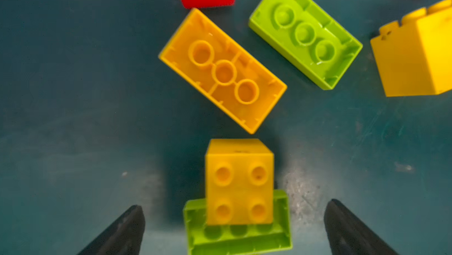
<question>Reading this photo right to left, which comes first, the yellow cube @ [432, 50] or the upturned orange brick @ [223, 71]?</question>
<answer>The yellow cube.</answer>
<question>Shove the upturned orange brick @ [223, 71] away from the upturned lime brick @ [305, 32]: does it go left or right in this picture?</question>
<answer>Left.</answer>
<question>If the square yellow-orange brick @ [239, 181] and the yellow cube @ [432, 50] exchange spots in this image, where does the square yellow-orange brick @ [239, 181] sit relative to the yellow cube @ [432, 50], right or left?</question>
<answer>Right.</answer>
<question>From the camera's viewpoint, should the upturned lime brick @ [305, 32] be moved left or right to close the sideways gap to the lime green brick @ [237, 238]?</question>
<answer>Left.</answer>
